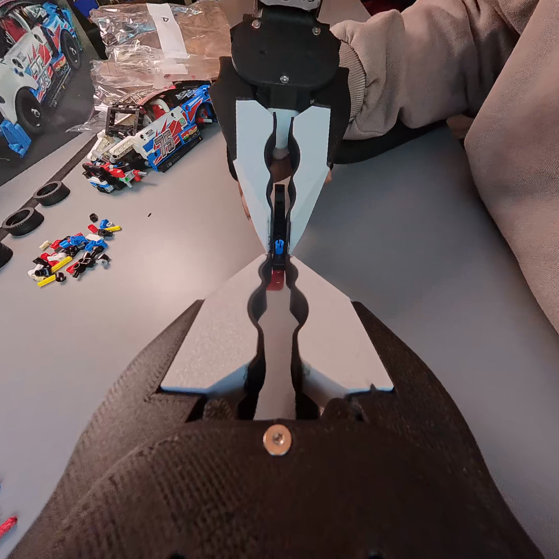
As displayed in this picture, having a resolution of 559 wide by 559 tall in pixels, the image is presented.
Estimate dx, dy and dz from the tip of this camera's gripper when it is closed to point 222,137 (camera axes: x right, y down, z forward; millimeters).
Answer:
(-92, -216, 228)

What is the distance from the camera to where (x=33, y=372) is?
0.634 ft

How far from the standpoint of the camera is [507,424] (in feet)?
0.417

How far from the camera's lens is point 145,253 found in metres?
0.254

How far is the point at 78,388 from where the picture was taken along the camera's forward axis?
179 millimetres

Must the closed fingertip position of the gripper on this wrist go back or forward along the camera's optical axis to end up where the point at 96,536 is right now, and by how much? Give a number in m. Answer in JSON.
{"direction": "back", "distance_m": 0.114}

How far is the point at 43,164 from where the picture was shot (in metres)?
0.440

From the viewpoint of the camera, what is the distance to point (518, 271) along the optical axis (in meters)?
0.174

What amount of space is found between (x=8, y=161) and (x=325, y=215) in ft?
1.889

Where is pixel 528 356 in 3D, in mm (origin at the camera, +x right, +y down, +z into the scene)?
(152, 47, 143)

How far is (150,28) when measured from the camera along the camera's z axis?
16.49 inches

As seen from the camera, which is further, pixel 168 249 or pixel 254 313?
pixel 168 249

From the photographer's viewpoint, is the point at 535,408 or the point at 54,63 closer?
the point at 535,408

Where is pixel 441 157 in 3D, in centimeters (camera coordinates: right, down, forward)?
(18.2, -13.7, 26.2)

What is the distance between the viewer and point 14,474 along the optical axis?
0.499 ft

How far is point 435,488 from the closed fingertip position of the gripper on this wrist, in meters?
0.125

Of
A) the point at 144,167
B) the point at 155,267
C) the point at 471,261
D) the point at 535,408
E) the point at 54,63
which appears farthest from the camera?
the point at 54,63

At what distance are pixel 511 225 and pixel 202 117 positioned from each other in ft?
1.476

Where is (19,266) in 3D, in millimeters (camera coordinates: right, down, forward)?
(-306, -15, 276)

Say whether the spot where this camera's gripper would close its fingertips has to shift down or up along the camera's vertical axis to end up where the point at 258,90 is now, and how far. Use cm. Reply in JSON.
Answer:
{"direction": "up", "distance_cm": 11.4}

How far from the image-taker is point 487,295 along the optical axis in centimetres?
16.8

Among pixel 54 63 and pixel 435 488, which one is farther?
pixel 54 63

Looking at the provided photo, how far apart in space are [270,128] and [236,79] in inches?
1.59

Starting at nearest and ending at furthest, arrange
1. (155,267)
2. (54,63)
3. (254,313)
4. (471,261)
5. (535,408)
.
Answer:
(254,313) < (535,408) < (471,261) < (155,267) < (54,63)

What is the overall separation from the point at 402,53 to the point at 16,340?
448mm

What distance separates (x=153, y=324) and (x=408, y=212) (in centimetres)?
25.4

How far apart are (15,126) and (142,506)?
0.655 meters
